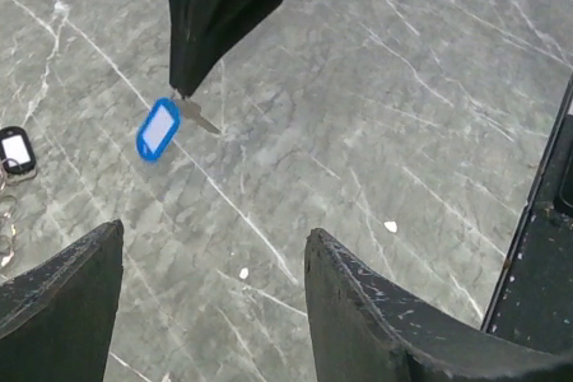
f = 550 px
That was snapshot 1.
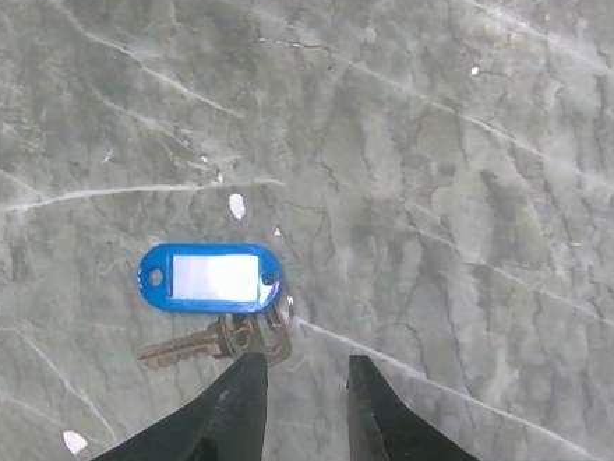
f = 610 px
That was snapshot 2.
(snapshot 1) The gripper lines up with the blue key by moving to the left.
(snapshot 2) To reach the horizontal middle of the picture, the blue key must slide right.
